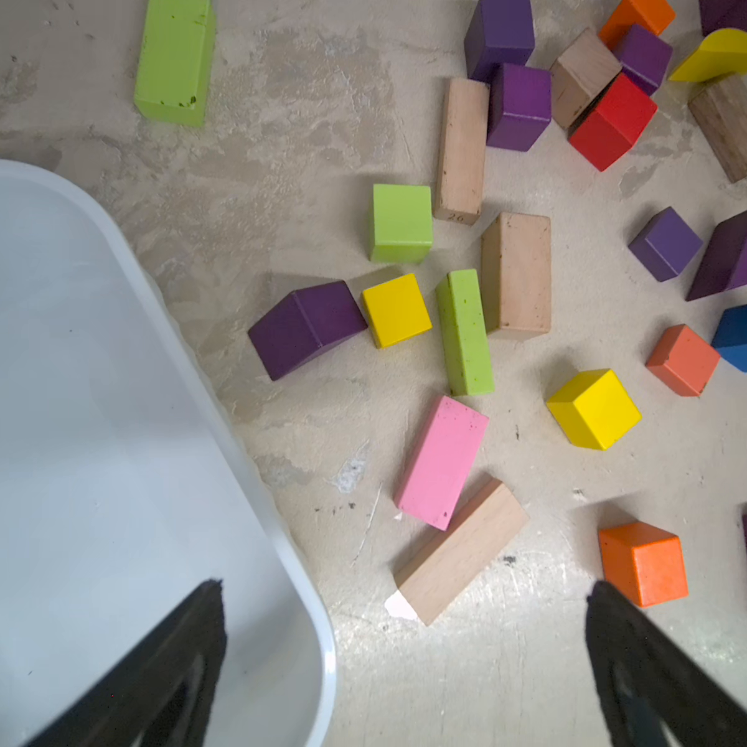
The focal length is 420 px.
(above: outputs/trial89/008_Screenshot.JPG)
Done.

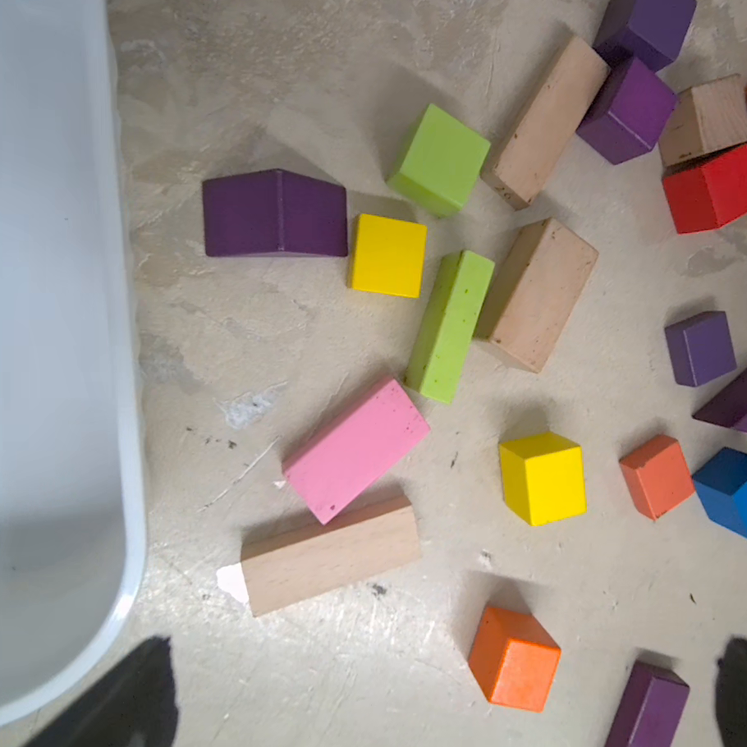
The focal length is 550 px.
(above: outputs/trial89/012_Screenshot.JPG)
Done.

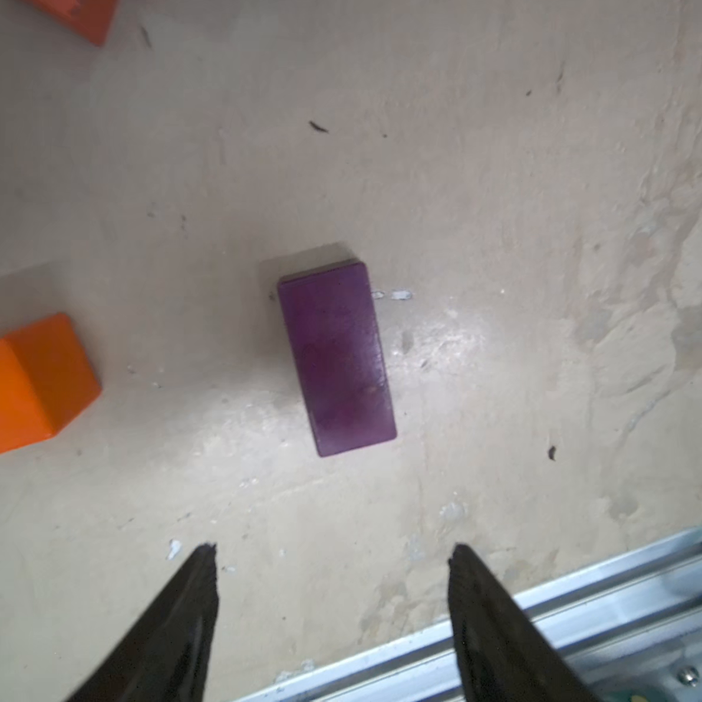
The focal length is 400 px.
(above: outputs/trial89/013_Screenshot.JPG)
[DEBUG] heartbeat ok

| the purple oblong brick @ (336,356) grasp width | 3 centimetres |
